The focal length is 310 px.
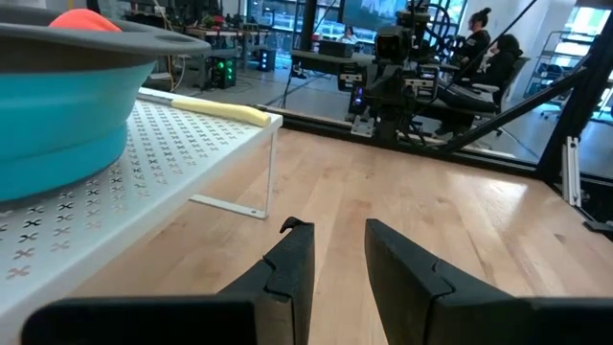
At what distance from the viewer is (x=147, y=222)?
15.8cm

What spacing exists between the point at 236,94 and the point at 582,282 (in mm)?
4851

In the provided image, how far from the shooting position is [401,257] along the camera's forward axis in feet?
0.25

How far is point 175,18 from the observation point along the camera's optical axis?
14.655 feet

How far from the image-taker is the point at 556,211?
1.801 ft

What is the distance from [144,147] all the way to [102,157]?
0.205 feet

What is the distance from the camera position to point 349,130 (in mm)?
780

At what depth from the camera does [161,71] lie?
15.245 ft

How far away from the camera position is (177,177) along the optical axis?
192 mm

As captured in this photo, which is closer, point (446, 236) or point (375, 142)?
point (446, 236)

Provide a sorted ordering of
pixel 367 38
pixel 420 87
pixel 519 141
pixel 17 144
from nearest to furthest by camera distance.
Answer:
1. pixel 17 144
2. pixel 420 87
3. pixel 367 38
4. pixel 519 141

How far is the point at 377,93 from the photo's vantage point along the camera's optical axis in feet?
1.77

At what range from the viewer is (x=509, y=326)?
3.9cm

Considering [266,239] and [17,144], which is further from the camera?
[266,239]

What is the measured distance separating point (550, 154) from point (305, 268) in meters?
0.79

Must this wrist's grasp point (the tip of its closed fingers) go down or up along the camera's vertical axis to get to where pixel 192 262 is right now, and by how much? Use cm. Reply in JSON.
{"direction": "down", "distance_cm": 7.0}

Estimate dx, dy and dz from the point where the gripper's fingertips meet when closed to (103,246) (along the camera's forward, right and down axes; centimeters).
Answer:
(2.4, -9.9, 1.2)

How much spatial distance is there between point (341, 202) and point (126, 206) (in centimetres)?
34.7

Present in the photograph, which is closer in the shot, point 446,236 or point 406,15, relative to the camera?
point 446,236

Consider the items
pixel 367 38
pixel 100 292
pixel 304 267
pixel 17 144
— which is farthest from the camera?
pixel 367 38

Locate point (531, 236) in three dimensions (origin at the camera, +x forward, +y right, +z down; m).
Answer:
(0.460, 0.333, 0.091)

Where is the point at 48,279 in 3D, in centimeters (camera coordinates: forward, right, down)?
(11.1, -9.5, 3.8)

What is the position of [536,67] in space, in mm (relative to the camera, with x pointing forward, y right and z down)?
(4403, 3274, -1552)

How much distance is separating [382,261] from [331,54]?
4.054 feet

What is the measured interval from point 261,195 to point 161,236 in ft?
0.50

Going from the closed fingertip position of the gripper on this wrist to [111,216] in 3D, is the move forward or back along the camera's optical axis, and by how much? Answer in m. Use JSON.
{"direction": "forward", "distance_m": 0.038}

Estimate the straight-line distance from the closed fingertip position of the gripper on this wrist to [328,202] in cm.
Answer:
35.8
